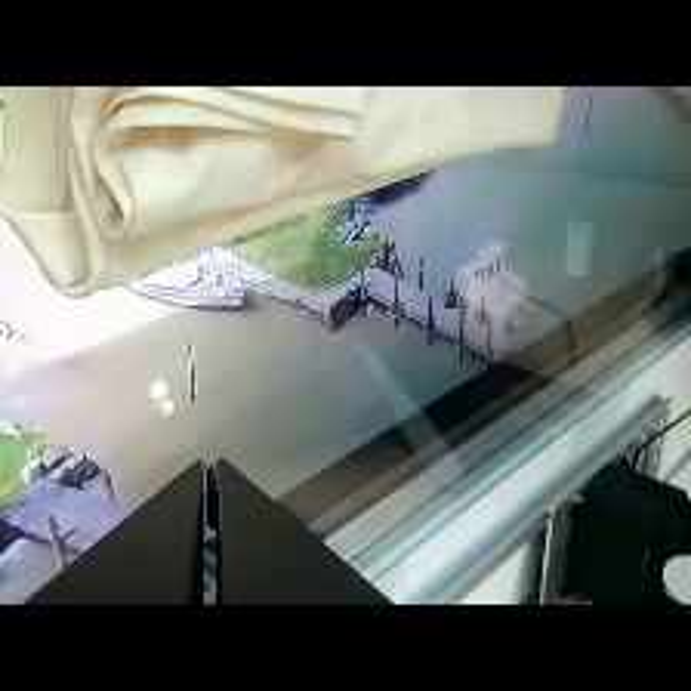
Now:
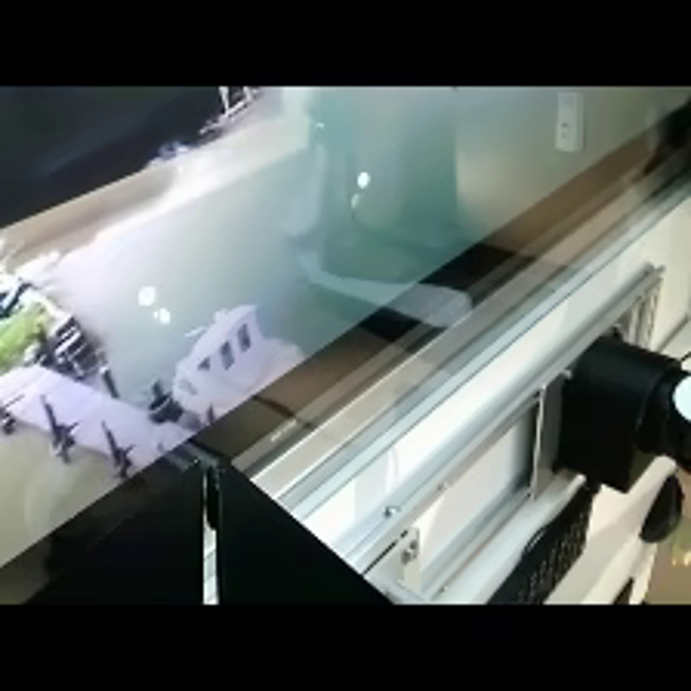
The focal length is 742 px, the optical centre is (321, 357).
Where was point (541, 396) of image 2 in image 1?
[550, 518]
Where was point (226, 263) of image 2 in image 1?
[259, 373]
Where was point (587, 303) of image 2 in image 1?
[597, 429]
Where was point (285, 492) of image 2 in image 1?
hidden
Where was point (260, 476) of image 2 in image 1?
hidden
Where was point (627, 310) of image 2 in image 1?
[636, 437]
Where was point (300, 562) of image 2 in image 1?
on the gripper
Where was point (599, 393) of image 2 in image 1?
[608, 519]
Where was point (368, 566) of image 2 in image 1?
hidden
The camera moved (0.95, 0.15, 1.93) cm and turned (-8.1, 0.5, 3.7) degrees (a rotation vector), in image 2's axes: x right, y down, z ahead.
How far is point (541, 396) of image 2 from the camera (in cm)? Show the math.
Same point in image 1: (550, 518)
Lens distortion: small
Without the rotation = (550, 518) rotated by (8.1, -0.5, -3.7) degrees = (545, 396)
Disparity in x = 545 - 541 = 4 px, too small to triangulate
Depth by eye ≈ 61.2 cm
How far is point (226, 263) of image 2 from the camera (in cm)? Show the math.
Same point in image 1: (259, 373)
Lens distortion: small
Without the rotation = (259, 373) rotated by (8.1, -0.5, -3.7) degrees = (250, 272)
Disparity in x = 250 - 226 = 24 px
Pixels from centre = 250 - 321 = -71 px
Depth = (focal length × move right - pixels from centre × move ahead) / disparity = (742 × 0.95 - (-71) × 1.93) / 24 = (704.9 - (-137.03)) / 24 = 841.93 / 24 = 35.1 cm
